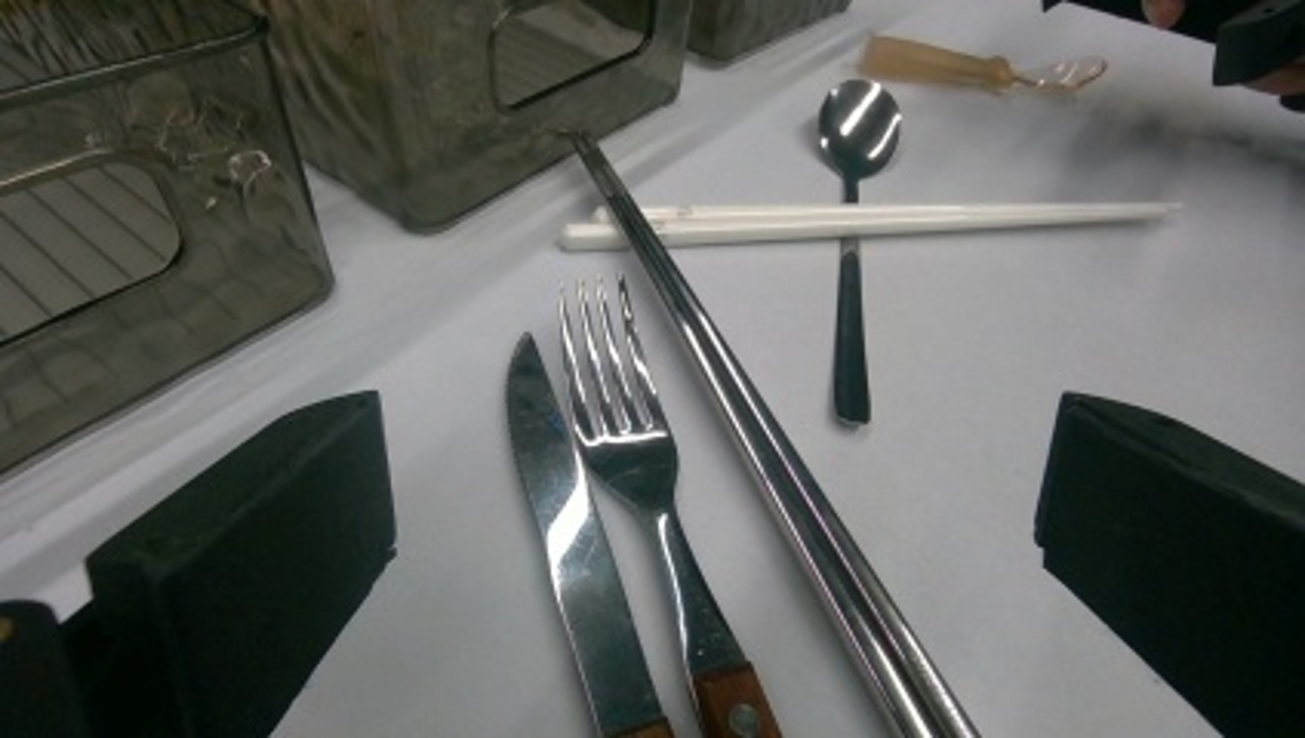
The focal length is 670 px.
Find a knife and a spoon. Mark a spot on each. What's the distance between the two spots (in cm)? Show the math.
Knife: pixel (586, 588), depth ≈ 14.4 cm
Spoon: pixel (857, 112), depth ≈ 27.8 cm
Offset across the image ≈ 18.4 cm
Depth offset = 27.8 − 14.4 = 13.4 cm
Total distance = √(offset across the image² + depth offset²) = √(18.4² + 13.4²) = 22.8 cm
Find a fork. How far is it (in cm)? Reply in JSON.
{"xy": [617, 419], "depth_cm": 17.7}
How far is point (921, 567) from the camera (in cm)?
16.3
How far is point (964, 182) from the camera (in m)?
0.284
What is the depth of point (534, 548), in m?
0.155
